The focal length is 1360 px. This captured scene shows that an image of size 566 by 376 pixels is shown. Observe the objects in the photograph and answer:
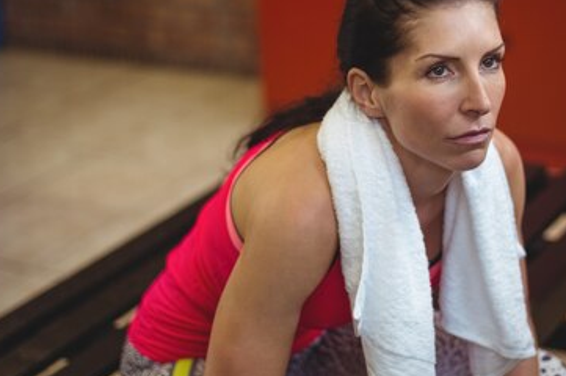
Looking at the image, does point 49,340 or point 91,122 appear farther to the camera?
point 91,122

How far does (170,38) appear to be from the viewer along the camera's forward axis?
5607 mm

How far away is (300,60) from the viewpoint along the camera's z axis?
4630 millimetres

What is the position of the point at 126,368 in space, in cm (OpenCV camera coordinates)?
(-26, 30, 223)

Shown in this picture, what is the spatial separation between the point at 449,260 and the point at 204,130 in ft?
9.36

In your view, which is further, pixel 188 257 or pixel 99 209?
pixel 99 209

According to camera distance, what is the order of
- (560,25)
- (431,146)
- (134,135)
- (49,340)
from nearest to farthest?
(431,146) < (49,340) < (560,25) < (134,135)

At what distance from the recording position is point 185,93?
531 cm

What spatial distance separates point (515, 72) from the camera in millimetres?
4229

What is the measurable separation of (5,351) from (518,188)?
1012 mm

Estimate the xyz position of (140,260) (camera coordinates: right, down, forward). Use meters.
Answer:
(-0.30, 0.15, 2.84)

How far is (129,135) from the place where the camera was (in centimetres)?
489

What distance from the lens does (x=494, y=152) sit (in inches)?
83.4

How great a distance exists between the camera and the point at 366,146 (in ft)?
6.33

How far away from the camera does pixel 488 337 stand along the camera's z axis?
2111mm

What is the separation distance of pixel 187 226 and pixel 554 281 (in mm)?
821

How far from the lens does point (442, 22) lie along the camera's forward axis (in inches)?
71.9

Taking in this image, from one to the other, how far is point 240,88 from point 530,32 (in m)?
1.49

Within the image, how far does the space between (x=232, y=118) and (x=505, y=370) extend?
2958mm

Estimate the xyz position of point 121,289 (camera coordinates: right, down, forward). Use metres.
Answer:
(-0.32, 0.20, 2.71)

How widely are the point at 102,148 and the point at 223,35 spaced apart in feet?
2.97

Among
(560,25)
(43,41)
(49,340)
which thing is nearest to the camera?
(49,340)

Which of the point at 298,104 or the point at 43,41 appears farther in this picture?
the point at 43,41
